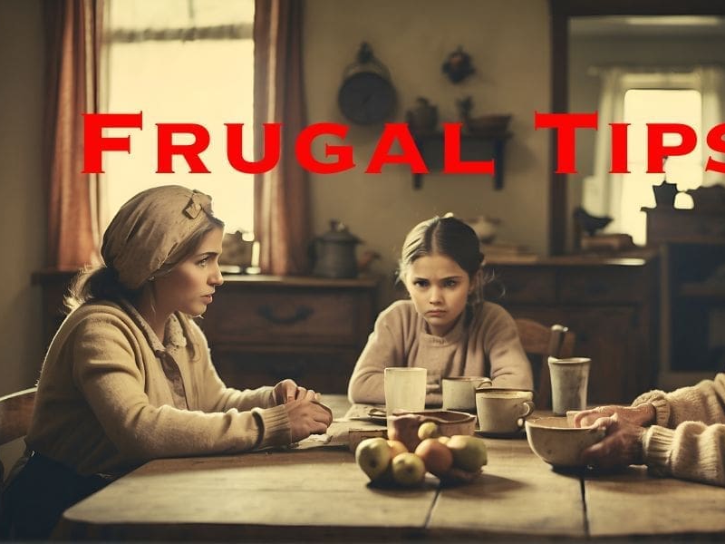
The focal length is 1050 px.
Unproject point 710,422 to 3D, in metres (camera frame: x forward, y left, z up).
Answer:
(2.36, -0.79, -0.34)

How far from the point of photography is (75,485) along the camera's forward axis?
2264 mm

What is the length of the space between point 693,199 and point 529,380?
2.49 metres

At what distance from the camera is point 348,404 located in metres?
2.87

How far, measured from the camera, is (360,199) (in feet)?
18.2

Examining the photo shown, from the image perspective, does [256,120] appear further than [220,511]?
Yes

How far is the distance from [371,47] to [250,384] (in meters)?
1.88

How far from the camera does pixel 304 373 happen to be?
5.03m

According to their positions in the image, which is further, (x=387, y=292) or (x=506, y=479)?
(x=387, y=292)

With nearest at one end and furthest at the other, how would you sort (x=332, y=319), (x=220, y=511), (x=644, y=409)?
(x=220, y=511), (x=644, y=409), (x=332, y=319)

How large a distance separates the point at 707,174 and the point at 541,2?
124 centimetres

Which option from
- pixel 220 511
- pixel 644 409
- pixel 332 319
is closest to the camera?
pixel 220 511

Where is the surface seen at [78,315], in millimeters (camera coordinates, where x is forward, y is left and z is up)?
(2309, 614, -95)

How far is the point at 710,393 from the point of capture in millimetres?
2408

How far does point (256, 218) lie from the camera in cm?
550

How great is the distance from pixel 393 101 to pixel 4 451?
2.73m

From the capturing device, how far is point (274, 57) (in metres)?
5.46

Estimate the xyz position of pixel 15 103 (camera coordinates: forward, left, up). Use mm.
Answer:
(5659, 1830, 889)

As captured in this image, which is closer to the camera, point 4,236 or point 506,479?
point 506,479

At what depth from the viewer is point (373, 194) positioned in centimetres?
553

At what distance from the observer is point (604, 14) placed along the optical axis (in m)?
5.47

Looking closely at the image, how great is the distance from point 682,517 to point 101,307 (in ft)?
4.30

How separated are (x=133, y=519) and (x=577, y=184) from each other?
4225mm
